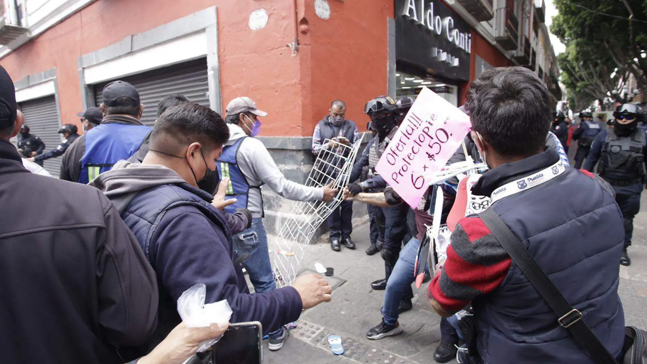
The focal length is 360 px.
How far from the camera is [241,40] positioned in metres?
5.47

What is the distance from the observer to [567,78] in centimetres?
3730

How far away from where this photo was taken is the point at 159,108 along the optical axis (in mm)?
3110

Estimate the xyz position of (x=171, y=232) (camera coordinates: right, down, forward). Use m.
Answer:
(-0.49, 0.16, 1.17)

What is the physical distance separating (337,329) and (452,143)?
6.19ft

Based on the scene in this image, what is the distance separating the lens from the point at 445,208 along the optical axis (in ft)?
7.73

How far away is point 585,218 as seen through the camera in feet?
3.74

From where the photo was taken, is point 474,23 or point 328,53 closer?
point 328,53

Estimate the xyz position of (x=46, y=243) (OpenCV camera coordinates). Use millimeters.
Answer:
(-690, 152, 901)

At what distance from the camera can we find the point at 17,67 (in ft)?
39.5

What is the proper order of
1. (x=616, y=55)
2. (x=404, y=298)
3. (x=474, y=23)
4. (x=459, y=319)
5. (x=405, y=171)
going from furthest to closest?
(x=616, y=55)
(x=474, y=23)
(x=404, y=298)
(x=405, y=171)
(x=459, y=319)

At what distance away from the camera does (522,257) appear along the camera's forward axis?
109cm

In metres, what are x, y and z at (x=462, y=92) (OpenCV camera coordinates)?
(4.18, -2.70, 10.72)

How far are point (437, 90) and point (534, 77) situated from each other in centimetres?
922

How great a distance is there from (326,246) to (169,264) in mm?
4047

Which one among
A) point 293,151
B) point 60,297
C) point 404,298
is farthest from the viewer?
point 293,151

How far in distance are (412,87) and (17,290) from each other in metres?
8.85

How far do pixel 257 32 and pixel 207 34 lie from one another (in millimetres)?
1100

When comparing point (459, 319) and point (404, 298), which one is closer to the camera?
point (459, 319)

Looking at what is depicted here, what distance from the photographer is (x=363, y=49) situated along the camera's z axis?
595 centimetres

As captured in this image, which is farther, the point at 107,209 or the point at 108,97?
the point at 108,97

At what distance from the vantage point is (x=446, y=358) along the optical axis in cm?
263

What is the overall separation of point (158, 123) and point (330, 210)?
6.27 feet
